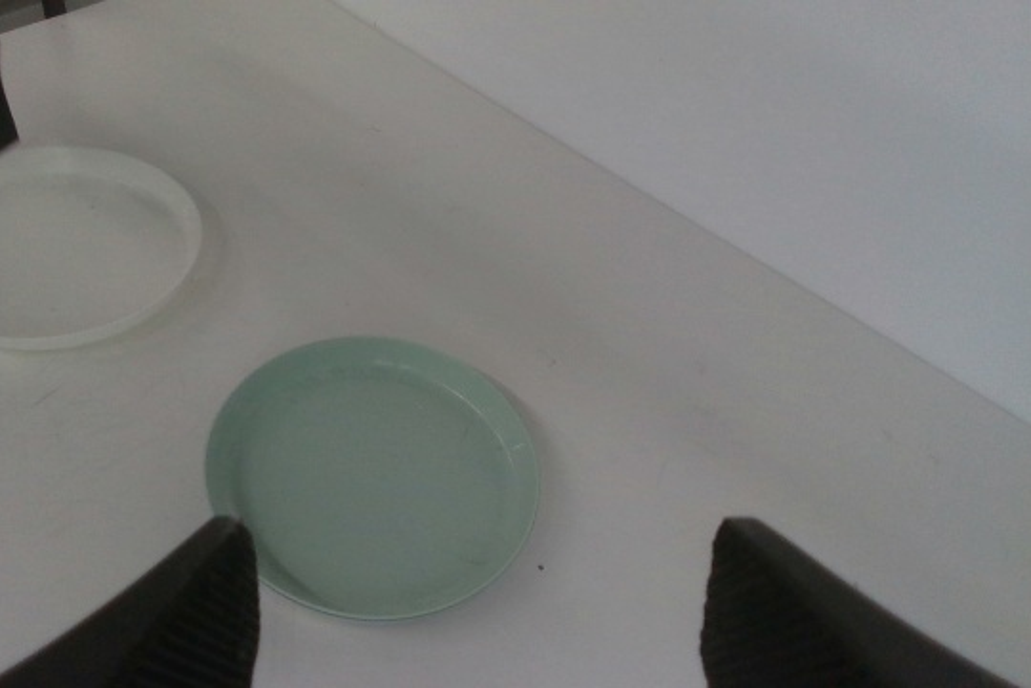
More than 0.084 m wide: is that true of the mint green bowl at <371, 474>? Yes
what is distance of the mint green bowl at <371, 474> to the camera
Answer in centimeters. 50.1 cm
